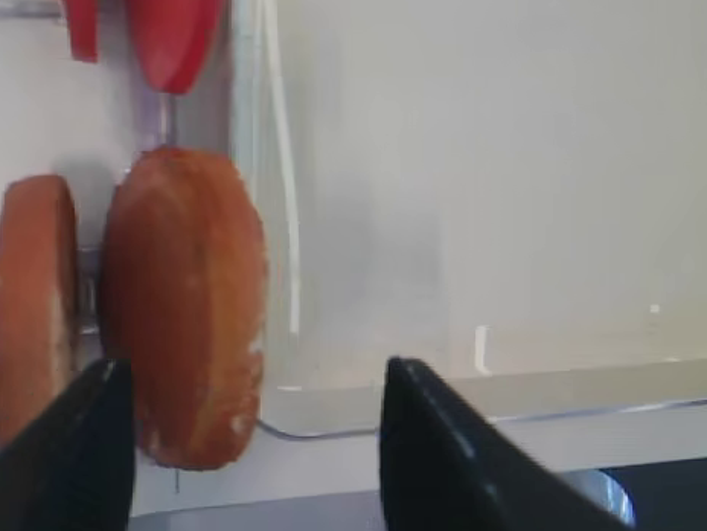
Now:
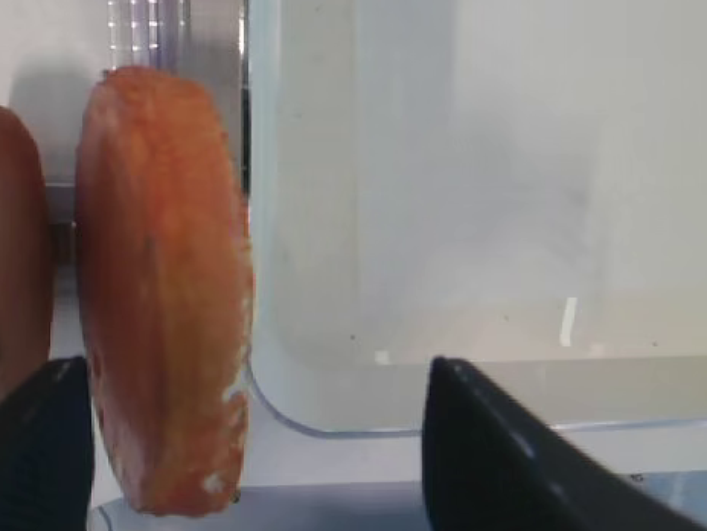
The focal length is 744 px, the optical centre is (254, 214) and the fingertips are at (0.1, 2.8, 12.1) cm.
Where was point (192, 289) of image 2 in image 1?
[232, 272]
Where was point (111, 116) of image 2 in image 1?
[158, 176]
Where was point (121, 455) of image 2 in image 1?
[156, 428]
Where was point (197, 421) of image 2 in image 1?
[232, 367]
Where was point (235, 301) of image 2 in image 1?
[258, 281]
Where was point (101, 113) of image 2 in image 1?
[145, 178]
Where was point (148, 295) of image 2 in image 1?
[197, 283]
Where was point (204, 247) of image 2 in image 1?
[238, 247]
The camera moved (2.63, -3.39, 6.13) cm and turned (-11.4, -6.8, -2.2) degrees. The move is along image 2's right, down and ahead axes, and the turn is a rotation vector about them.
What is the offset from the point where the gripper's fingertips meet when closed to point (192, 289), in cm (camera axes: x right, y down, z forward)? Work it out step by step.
In image 1: (232, 272)
Lens distortion: small
With the camera's turn undone = (232, 272) rotated by (11.4, 6.8, 2.2) degrees = (321, 124)
Parallax in y = 124 - 289 = -165 px
Pixels from centre = 124 - 214 = -90 px
Depth = (focal length · move down - pixels from centre · move ahead) / parallax = (744 · (-3.39) - (-90) · 6.13) / (-165) = (-2522.16 - (-551.7)) / (-165) = -1970.46 / (-165) = 11.9 cm
Right of the camera = (x - centre x) · depth / focal length = (192 - 254) · 11.9 / 744 = -1.0 cm
Down from the camera = (y - centre y) · depth / focal length = (289 - 214) · 11.9 / 744 = 1.2 cm
From the fingertips = (right, down, depth) - fingertips = (-1.0, 1.2, 11.9) - (0.1, 2.8, 12.1) = (-1.1, -1.6, -0.2) cm
If I closed now, would that point be between the fingertips? maybe
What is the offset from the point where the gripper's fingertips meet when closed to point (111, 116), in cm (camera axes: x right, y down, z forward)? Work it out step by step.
In image 1: (158, 176)
Lens distortion: small
With the camera's turn undone = (158, 176) rotated by (11.4, 6.8, 2.2) degrees = (250, 23)
Parallax in x = 250 - 111 = 139 px
Pixels from centre = 250 - 254 = -4 px
Depth = (focal length · move right - pixels from centre · move ahead) / parallax = (744 · 2.63 - (-4) · 6.13) / 139 = (1956.72 - (-24.52)) / 139 = 1981.24 / 139 = 14.3 cm
Right of the camera = (x - centre x) · depth / focal length = (111 - 254) · 14.3 / 744 = -2.7 cm
Down from the camera = (y - centre y) · depth / focal length = (116 - 214) · 14.3 / 744 = -1.9 cm
From the fingertips = (right, down, depth) - fingertips = (-2.7, -1.9, 14.3) - (0.1, 2.8, 12.1) = (-2.8, -4.7, 2.2) cm
If I closed now, would that point be between the fingertips? no
